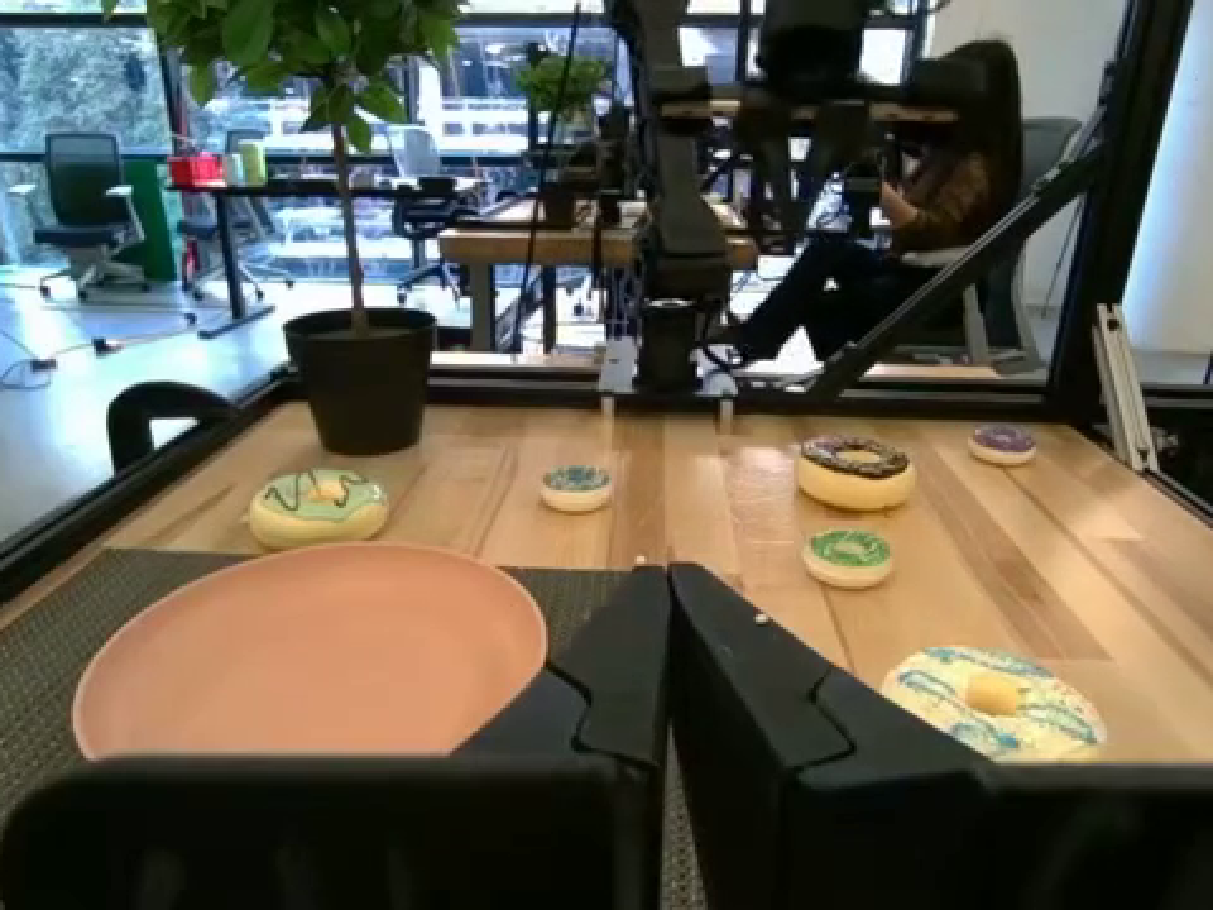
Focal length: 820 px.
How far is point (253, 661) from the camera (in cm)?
38.0
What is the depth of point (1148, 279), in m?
3.61
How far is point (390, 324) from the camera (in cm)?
68.9
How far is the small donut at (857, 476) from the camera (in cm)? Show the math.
Actual size ~ 7.7 cm
Edges: (797, 473), (913, 473)
Apparent size = 913 - 797 = 116 px
Depth = focal length * actual size / apparent size = 820 * 7.7 / 116 = 54.4 cm
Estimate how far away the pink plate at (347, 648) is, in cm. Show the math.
Actual size ~ 19.2 cm
Edges: (99, 652), (543, 647)
Apparent size = sqrt((543 - 99)**2 + (652 - 647)**2) = 444 px
Depth = focal length * actual size / apparent size = 820 * 19.2 / 444 = 35.5 cm
